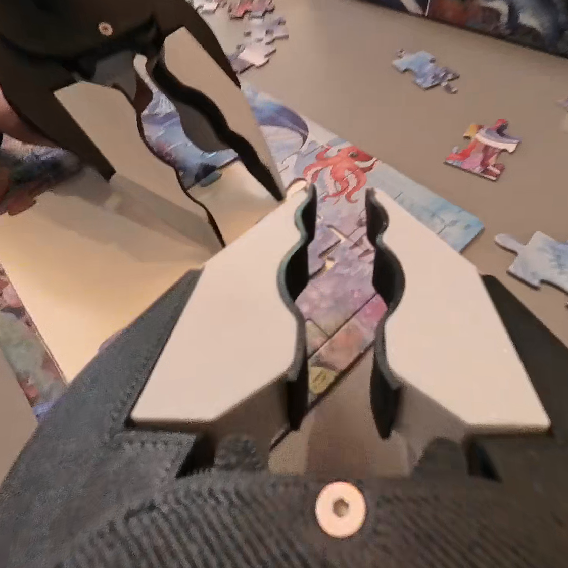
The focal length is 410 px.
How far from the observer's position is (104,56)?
19.5cm

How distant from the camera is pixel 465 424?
0.063 metres

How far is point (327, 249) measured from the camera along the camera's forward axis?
8.53 inches

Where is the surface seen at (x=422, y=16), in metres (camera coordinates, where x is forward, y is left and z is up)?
(0.344, -0.133, 0.258)

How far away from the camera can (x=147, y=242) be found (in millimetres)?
241

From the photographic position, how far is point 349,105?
28.4 cm

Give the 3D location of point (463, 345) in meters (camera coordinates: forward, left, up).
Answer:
(0.074, -0.034, -0.011)

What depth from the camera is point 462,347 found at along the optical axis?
7.4 centimetres

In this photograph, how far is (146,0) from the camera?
191mm

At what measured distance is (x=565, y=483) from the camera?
55 mm

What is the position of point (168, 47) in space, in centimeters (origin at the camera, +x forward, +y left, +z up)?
(20.1, 5.7, 12.1)

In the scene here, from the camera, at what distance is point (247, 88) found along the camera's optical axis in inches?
12.29
